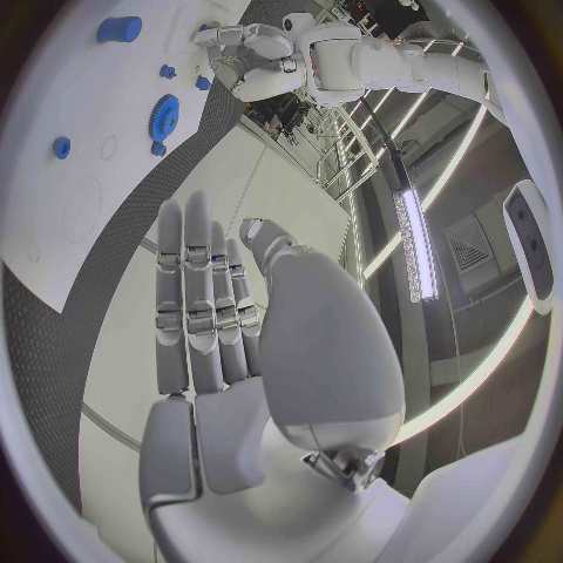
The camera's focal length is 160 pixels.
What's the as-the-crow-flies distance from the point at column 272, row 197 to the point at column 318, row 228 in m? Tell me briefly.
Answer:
Roughly 0.471 m in a straight line.
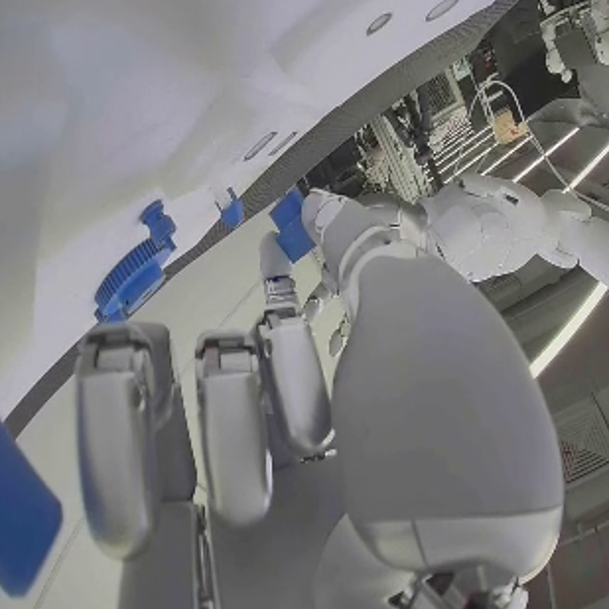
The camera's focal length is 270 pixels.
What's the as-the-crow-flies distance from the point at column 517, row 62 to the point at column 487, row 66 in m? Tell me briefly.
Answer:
Roughly 0.405 m in a straight line.
